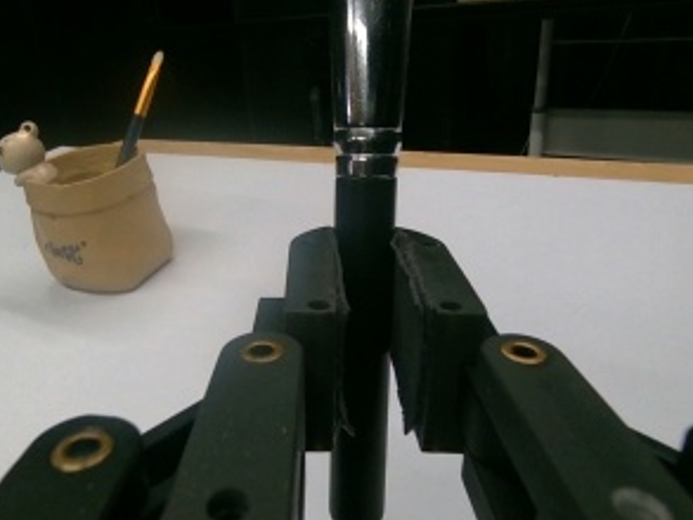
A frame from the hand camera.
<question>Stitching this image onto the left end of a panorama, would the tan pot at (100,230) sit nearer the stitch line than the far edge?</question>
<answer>no</answer>
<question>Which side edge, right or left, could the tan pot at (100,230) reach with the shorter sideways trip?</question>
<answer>left</answer>
